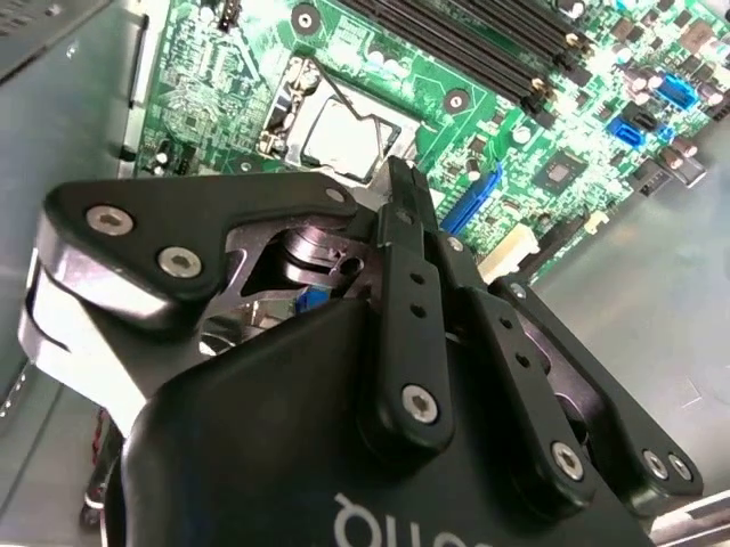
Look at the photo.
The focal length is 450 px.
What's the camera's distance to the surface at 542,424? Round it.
about 8 cm

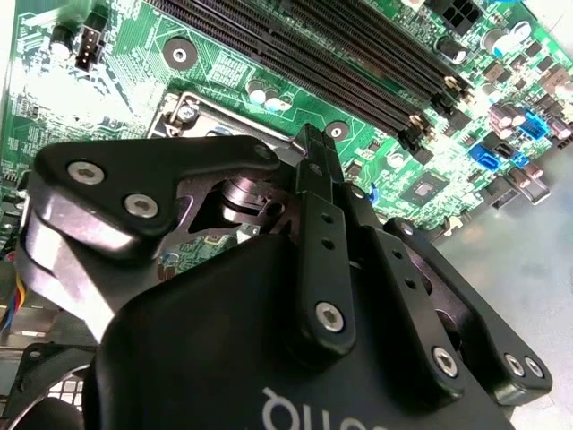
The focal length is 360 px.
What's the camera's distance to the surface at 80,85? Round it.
about 13 cm

